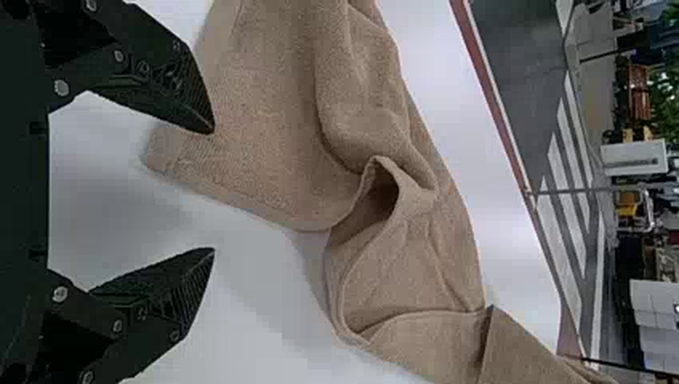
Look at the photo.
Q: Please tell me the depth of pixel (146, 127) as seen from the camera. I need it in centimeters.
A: ~20.8cm
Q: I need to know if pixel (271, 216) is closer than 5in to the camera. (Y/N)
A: N
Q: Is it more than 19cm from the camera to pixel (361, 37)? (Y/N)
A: Y
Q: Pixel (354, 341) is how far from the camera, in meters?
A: ~0.270m
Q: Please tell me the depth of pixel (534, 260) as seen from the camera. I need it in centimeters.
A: ~69.0cm
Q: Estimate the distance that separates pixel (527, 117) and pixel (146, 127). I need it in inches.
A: ~160.6in
